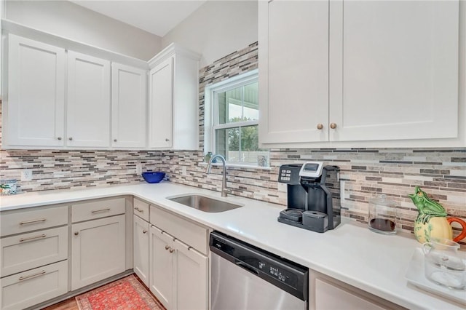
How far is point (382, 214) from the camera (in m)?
1.098
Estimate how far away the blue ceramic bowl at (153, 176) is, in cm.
270.5
